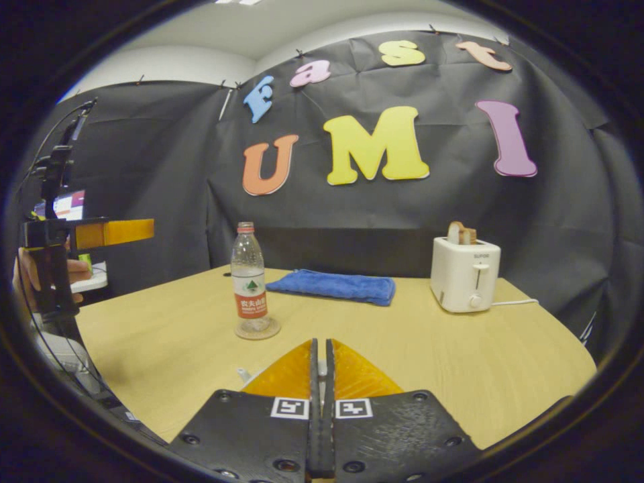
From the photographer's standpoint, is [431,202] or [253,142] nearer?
[431,202]

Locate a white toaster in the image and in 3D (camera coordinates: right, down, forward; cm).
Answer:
(464, 281), at (28.3, 8.8, 35.0)

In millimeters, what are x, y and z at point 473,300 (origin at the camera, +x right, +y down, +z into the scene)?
(305, 134, 336)

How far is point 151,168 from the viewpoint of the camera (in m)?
0.764

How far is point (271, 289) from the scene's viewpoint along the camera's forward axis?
1.874 feet

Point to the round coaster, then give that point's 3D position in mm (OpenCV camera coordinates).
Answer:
[257, 329], at (-119, 181, 347)

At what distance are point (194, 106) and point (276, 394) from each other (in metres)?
1.510

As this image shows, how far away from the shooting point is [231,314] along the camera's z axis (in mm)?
417

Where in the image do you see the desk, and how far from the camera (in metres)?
[363,348], 0.294 metres

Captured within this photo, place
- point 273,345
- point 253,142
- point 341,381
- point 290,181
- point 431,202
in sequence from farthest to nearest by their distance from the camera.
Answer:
point 253,142 > point 290,181 > point 431,202 > point 273,345 > point 341,381

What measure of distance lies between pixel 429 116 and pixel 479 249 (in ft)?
1.627

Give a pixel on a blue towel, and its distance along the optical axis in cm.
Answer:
(333, 286), 54.1 cm

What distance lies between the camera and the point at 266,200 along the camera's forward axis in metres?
0.822

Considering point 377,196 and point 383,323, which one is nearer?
point 383,323

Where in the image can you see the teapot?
(243, 373)

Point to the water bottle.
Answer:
(250,281)

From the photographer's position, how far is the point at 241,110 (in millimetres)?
925

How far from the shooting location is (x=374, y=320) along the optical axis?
0.389 m

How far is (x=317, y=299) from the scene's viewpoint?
51.2 cm

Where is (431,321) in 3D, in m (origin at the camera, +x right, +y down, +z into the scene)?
(0.215, 0.177, 0.353)

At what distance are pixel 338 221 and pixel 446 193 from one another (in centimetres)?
35.7

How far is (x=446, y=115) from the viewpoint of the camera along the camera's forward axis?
1.540 feet

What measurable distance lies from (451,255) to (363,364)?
370 mm
